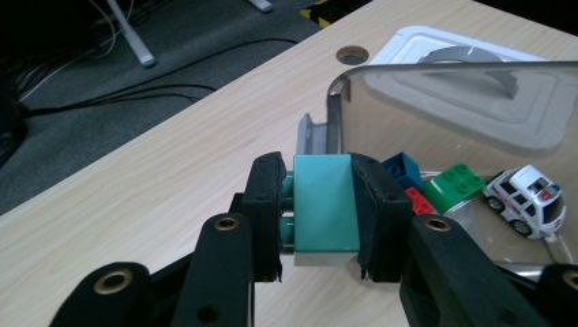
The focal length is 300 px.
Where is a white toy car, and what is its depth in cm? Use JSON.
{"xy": [526, 198], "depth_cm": 25.6}
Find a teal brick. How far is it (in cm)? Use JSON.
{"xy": [325, 203], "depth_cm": 9.5}
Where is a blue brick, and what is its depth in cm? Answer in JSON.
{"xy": [405, 166], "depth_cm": 29.1}
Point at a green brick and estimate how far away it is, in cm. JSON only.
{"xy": [455, 184], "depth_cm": 28.6}
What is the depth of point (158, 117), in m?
1.332
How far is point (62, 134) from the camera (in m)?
1.332
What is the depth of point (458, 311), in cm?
4.9
